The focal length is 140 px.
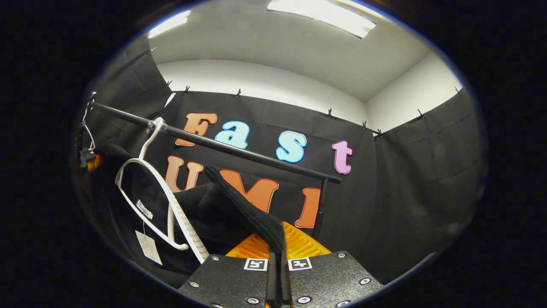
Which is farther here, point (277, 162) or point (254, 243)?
point (277, 162)

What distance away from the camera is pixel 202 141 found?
224mm

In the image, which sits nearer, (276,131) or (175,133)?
(175,133)

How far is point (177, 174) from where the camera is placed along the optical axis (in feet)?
2.543

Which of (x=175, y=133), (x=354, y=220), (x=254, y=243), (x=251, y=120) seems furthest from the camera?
(x=251, y=120)

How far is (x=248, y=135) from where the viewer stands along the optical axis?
3.031 feet

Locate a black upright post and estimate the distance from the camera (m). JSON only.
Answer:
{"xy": [320, 205], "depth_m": 0.300}

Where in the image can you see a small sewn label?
[143, 209]

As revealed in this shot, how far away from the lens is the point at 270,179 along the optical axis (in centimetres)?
82.1

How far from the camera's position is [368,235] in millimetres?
672

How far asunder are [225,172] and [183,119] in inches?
25.55

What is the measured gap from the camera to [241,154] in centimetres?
25.3

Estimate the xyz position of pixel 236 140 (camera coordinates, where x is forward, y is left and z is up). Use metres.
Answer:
(0.884, 0.252, 0.123)

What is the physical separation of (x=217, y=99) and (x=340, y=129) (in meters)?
1.072

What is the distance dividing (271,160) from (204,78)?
1561 mm

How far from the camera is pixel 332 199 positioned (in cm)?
78.0

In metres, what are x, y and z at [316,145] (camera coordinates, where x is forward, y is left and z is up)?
(0.928, -0.297, 0.092)

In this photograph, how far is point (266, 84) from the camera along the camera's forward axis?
1357mm

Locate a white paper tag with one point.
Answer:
(148,247)

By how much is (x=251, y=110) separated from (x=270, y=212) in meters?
0.848

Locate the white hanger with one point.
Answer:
(162,201)
